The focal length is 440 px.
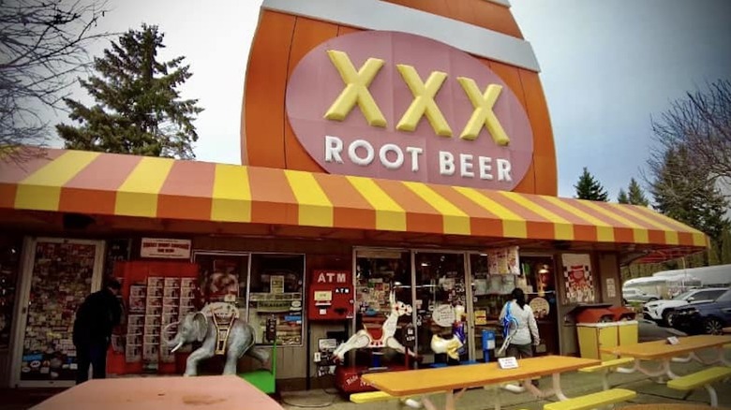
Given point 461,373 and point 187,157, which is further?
point 187,157

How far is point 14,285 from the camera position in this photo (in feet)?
19.7

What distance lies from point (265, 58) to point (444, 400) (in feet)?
18.5

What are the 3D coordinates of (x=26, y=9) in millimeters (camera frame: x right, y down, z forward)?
(-2009, -1159, 2619)

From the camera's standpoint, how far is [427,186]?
6727 millimetres

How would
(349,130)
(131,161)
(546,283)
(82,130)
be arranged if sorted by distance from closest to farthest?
(131,161), (349,130), (546,283), (82,130)

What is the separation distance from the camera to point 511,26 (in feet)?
31.0

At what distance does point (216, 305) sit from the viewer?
20.2ft

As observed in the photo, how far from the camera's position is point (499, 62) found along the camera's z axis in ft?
29.2

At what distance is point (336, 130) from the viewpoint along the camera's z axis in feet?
23.3

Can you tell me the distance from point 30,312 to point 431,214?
5.59 metres

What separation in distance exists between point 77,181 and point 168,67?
65.5 feet

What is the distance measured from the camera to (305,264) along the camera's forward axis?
6.77 m

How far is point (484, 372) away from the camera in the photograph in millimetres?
4301

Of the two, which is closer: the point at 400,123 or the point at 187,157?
the point at 400,123

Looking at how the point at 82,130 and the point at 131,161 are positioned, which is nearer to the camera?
the point at 131,161

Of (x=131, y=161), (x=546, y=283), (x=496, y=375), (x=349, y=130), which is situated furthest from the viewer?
(x=546, y=283)

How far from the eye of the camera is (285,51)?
280 inches

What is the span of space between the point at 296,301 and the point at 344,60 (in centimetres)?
398

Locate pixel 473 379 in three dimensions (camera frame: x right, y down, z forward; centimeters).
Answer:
(96, 155, 393)

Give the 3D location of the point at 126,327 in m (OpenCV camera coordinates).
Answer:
(-3.18, 1.62, 5.86)

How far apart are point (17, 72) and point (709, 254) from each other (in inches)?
453

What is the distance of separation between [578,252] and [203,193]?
749 cm
